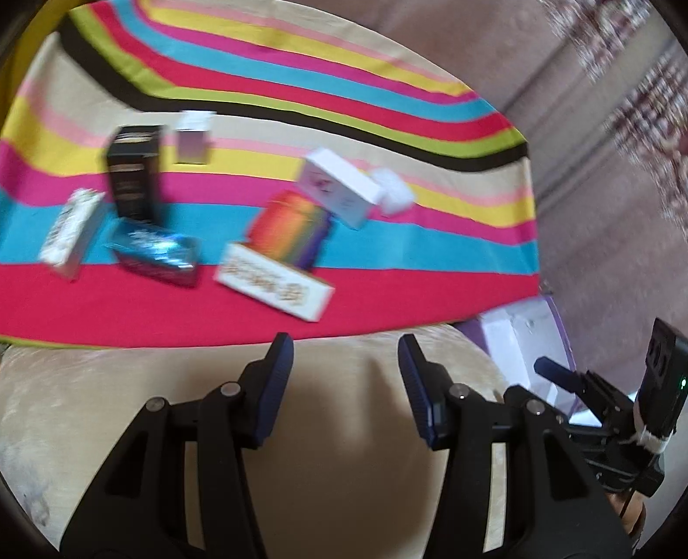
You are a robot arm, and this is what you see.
What's the length of the vector from the black box near (132, 172) to the long white box near (275, 288)?
Answer: 12.7 centimetres
From where this photo was taken, how far away is the long white box near (275, 288)?
Answer: 18.3 centimetres
Who's farther from the camera here, the black box near (132, 172) or the spot at (156, 320)?
Answer: the spot at (156, 320)
Is the spot at (185, 203) more remote from the camera than the spot at (398, 138)?
Answer: no
How far from the camera would you say the spot at (360, 180) is?
Answer: 25.1 centimetres
What distance separates the spot at (434, 291) from the camera?
Answer: 29.0 centimetres
Estimate the distance from the camera to the spot at (446, 96).
Answer: 51.4 centimetres
Work out how far the spot at (527, 207) is from the camera's viewpoint.
Answer: 42.9 centimetres
